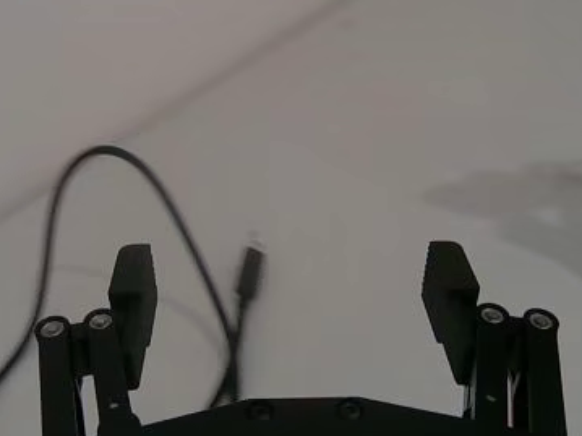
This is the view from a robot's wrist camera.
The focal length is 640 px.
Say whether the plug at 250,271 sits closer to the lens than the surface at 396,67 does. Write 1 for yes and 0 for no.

1

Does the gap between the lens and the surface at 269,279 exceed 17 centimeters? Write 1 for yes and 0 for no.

1

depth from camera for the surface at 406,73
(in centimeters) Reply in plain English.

Looks like 51.5 centimeters.

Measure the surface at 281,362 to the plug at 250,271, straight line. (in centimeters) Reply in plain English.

I'd say 6.4 centimeters.

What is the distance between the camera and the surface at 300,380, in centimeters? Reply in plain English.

I'd estimate 29.2 centimeters.

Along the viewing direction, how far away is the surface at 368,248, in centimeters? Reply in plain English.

That's 35.2 centimeters.

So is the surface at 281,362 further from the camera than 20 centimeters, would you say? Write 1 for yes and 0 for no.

1

